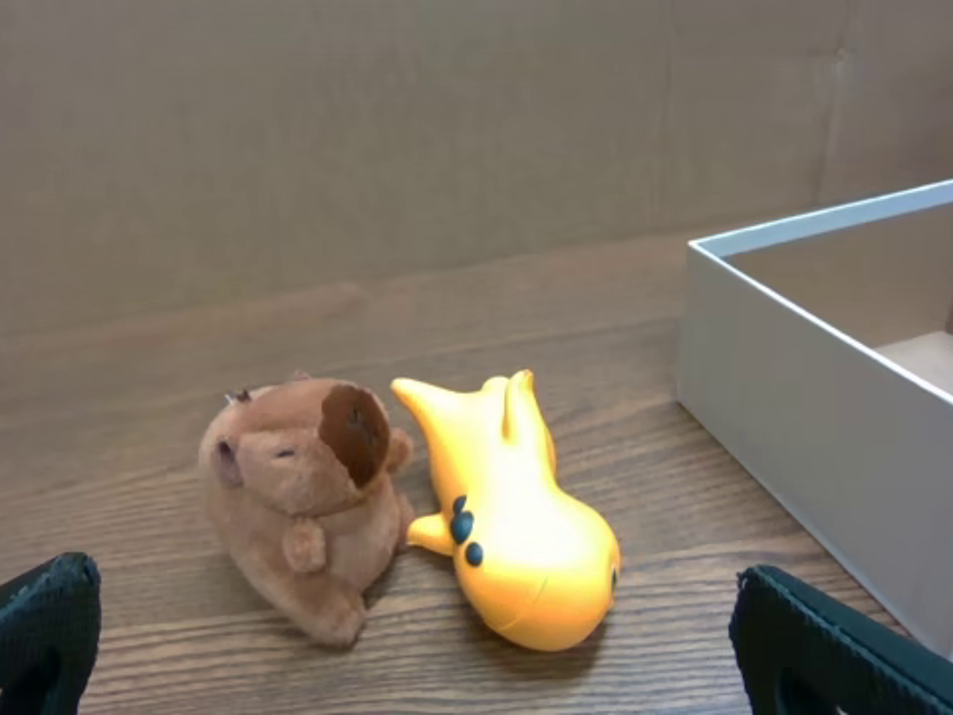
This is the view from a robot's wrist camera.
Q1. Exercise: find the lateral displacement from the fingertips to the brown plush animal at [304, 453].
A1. That's 4.5 centimetres to the left.

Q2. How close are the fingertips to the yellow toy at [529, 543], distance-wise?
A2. The fingertips are 15.0 centimetres from the yellow toy at [529, 543].

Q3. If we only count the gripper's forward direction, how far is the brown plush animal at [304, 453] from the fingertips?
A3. 13.4 centimetres more.

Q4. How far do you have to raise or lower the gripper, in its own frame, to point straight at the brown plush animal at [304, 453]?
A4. In the gripper frame, the vertical correction needed to align with the brown plush animal at [304, 453] is 6.8 centimetres down.

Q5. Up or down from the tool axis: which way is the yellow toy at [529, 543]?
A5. In the gripper's own frame, the vertical direction toward the yellow toy at [529, 543] is down.

